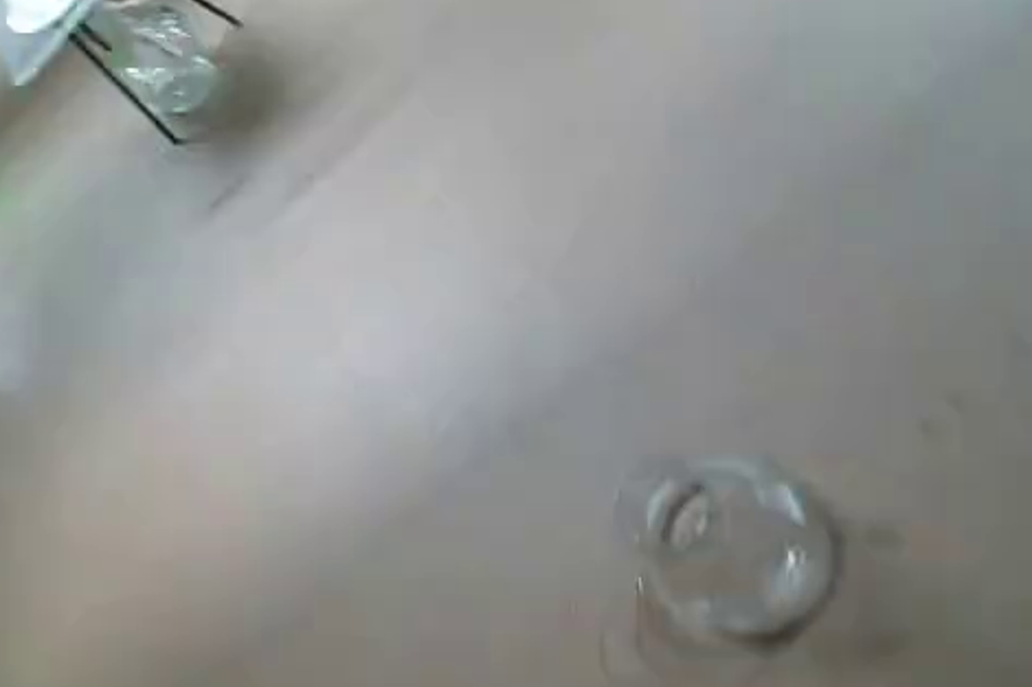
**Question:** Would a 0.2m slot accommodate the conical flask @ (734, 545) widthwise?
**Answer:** yes

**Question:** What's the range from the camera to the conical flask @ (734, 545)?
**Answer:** 43.4cm

